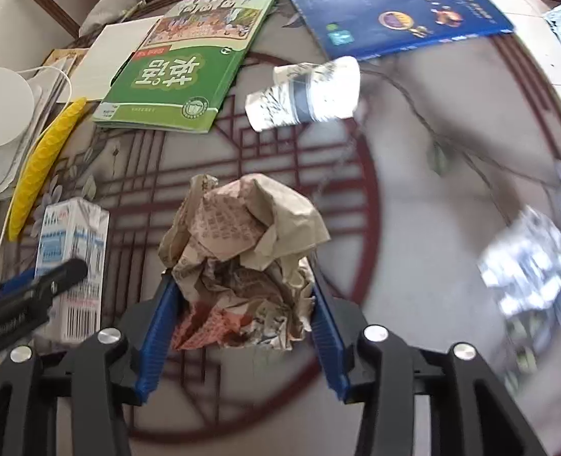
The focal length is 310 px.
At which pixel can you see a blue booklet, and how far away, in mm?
(397, 5), 280 mm

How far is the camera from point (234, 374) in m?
0.207

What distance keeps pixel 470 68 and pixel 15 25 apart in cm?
88.0

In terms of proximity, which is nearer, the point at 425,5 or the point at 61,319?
the point at 61,319

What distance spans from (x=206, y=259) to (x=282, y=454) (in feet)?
0.542

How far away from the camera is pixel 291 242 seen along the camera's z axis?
0.360ft

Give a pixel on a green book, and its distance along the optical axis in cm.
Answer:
(190, 65), 31.3 cm

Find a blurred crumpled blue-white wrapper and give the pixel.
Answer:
(528, 263)

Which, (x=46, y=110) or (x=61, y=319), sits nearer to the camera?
(x=61, y=319)

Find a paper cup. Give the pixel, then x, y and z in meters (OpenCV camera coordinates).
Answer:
(304, 94), at (0.019, -0.099, 0.219)

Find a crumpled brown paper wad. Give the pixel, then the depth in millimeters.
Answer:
[245,243], 112 millimeters

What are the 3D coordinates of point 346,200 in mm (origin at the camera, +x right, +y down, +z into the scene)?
(50, -20, 232)

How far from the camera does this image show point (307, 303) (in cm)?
11.0

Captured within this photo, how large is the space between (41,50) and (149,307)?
815 millimetres

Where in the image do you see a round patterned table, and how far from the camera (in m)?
(422, 193), 0.219 m

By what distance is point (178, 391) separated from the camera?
0.209 m

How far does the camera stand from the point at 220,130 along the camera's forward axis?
28.3cm

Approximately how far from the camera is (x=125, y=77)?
0.338 meters

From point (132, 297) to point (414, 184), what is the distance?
249mm

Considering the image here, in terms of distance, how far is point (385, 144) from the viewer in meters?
0.239

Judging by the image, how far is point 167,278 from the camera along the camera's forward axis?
0.107 metres

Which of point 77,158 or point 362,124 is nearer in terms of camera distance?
point 362,124

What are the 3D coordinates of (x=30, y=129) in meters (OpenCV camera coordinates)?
(-0.398, -0.149, 0.361)
